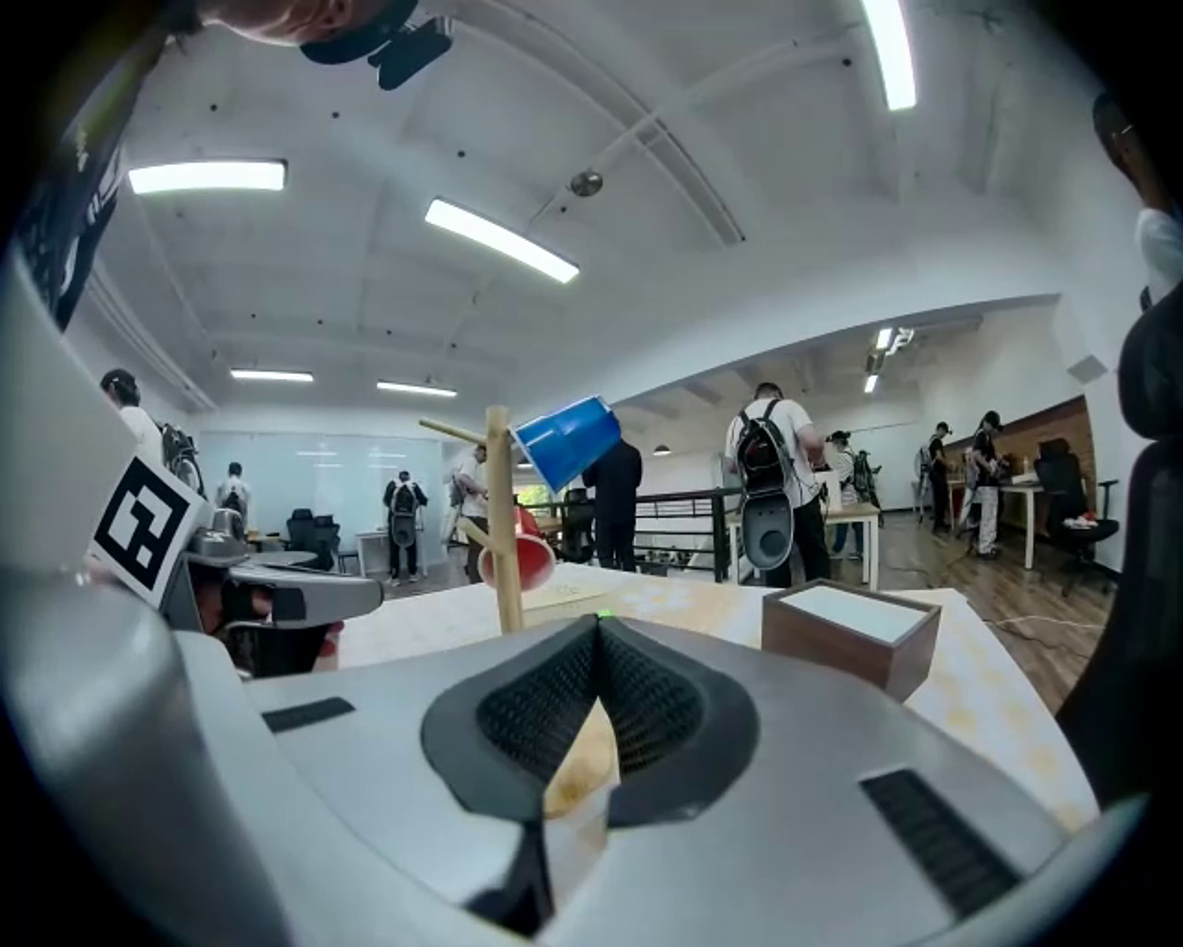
> What's the actual width across the tapered blue cup at (568, 442)? Report lengths in cm. No need to be exact.
5cm.
> How long is the tapered blue cup at (568, 442) please? Report lengths in cm. No need to be exact.
8cm.
> What is the depth value of the tapered blue cup at (568, 442)? Report lengths in cm. No need to be exact.
22cm.
